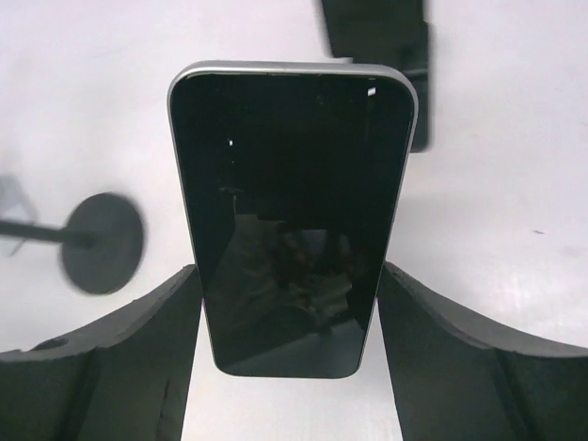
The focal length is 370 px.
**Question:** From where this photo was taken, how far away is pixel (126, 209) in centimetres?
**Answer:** Approximately 38.8cm

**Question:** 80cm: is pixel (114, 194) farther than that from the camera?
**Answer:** No

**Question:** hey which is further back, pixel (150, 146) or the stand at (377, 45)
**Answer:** Pixel (150, 146)

